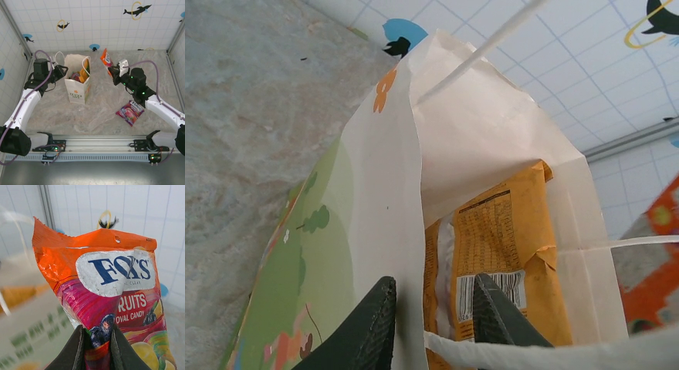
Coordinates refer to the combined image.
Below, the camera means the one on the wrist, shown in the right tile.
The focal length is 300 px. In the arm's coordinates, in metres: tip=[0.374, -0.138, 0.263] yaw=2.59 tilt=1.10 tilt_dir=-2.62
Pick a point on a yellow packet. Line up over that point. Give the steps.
Yellow packet: at (501, 246)
Spot straight below the gripper: (243, 310)
Gap right in the picture ≈ 0.095 m
Gap up in the picture ≈ 0.034 m
Picture right, in the arm's axes = (cos(yaw), sin(yaw)) = (cos(2.59), sin(2.59)) = (-0.852, 0.524)
Picture up, in the arm's axes = (-sin(yaw), cos(yaw)) = (-0.524, -0.852)
Move = gap right * picture right + gap up * picture up = 0.095 * (-0.852, 0.524) + 0.034 * (-0.524, -0.852) = (-0.099, 0.021) m
Target = tip + move = (0.374, -0.138) + (-0.099, 0.021) = (0.275, -0.117) m
Distance to move = sqrt((-0.099)^2 + 0.021^2) = 0.101 m
Lined up before the move (within 0.02 m)? 0.101 >= 0.02, so no
